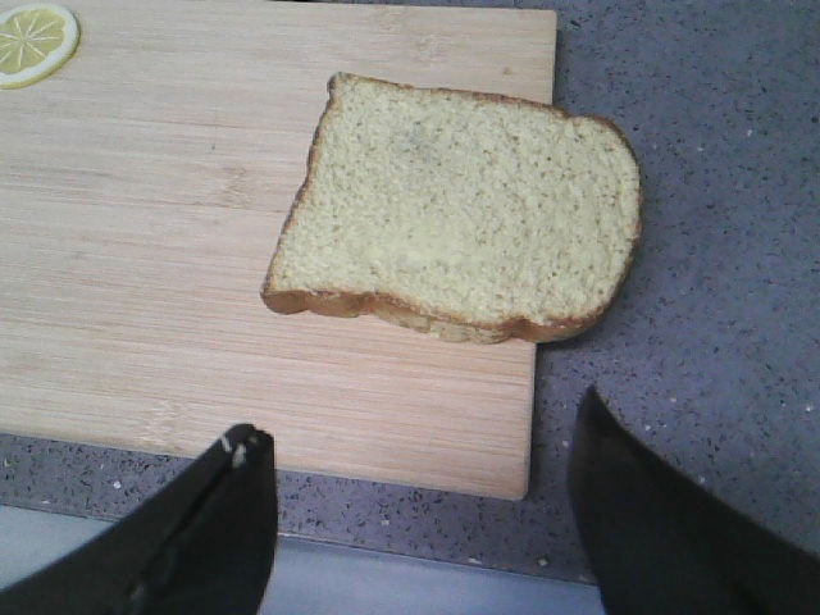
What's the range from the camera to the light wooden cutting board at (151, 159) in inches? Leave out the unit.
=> 12.0
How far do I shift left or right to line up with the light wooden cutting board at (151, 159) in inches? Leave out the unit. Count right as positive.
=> -5.0
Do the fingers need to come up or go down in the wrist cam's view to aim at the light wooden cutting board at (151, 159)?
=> up
